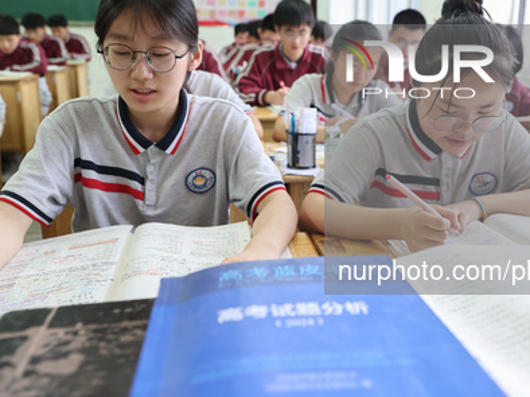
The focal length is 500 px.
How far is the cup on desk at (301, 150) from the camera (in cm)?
154.6
